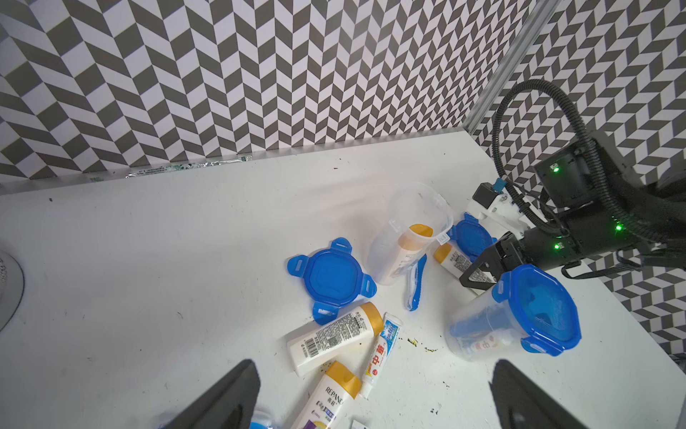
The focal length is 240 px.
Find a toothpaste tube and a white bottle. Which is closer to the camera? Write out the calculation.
Toothpaste tube: pixel (387, 338), depth ≈ 32.6 cm
White bottle: pixel (315, 347), depth ≈ 27.8 cm
Depths: 27.8 < 32.6
Closer to the camera: white bottle
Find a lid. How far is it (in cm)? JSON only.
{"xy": [539, 300], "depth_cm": 26.1}
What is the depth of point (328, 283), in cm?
34.3
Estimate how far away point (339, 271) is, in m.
0.358
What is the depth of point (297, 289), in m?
0.334
